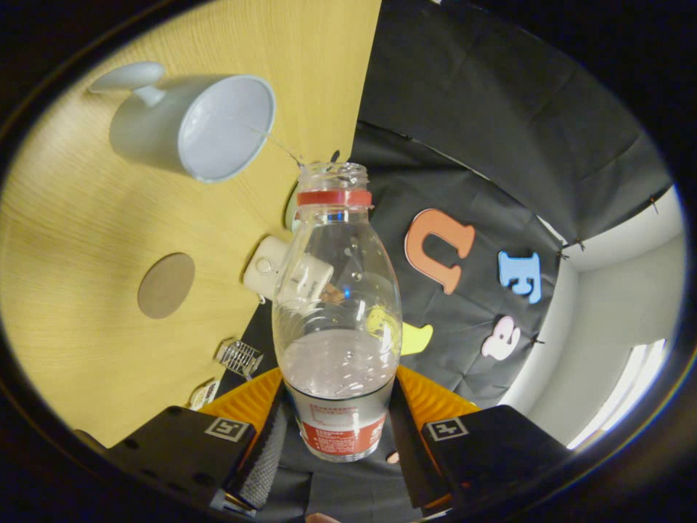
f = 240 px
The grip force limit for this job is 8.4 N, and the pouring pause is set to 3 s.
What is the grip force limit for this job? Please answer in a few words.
8.4 N
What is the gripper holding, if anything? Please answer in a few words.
A clear bottle
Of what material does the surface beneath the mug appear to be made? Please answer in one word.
Wood
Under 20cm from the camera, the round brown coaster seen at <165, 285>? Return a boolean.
false
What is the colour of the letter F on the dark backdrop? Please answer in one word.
Blue
